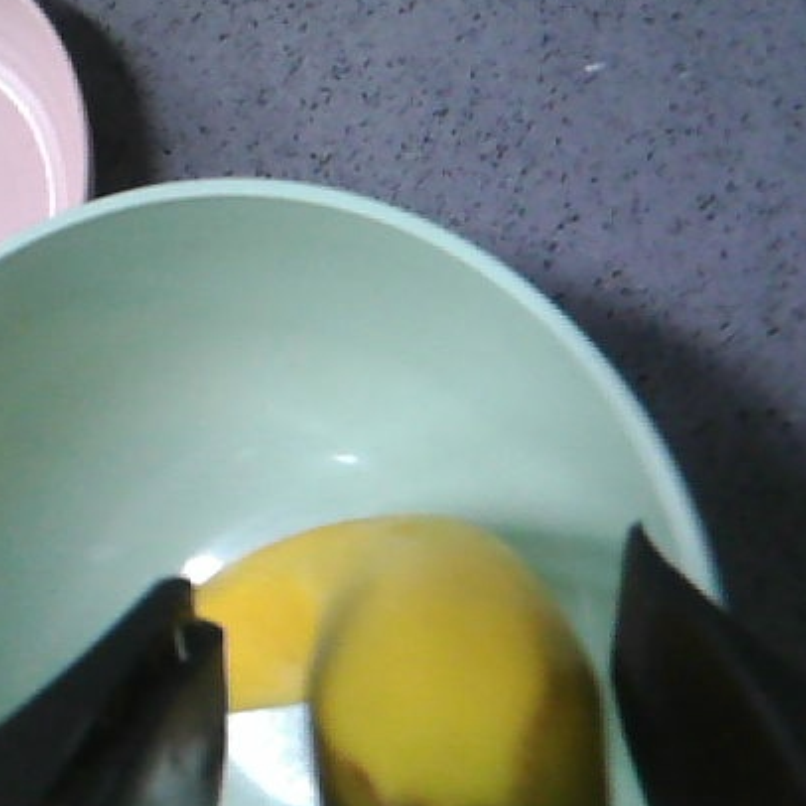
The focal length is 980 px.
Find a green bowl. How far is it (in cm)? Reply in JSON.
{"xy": [191, 374], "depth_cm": 24.0}
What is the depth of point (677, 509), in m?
0.154
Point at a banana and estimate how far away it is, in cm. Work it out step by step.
Location: (443, 675)
Endpoints: (313, 748), (586, 657)
Apparent size = √((586 − 313)² + (748 − 657)²) = 288 px
True size ≈ 3.5 cm
Depth = focal length × true size / apparent size = 980 × 3.5 / 288 = 11.9 cm
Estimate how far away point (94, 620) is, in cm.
24.6
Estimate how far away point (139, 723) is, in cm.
8.5
